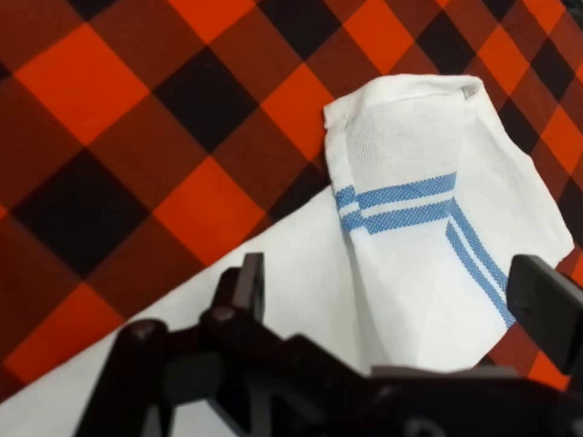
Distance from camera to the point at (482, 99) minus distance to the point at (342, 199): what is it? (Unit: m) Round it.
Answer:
0.06 m
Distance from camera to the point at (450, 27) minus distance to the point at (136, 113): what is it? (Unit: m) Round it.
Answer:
0.10 m
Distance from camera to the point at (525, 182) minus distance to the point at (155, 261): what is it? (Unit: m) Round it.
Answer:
0.10 m
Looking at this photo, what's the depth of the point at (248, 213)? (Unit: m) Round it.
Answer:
0.22 m
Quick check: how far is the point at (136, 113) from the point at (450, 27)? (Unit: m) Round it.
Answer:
0.22 m
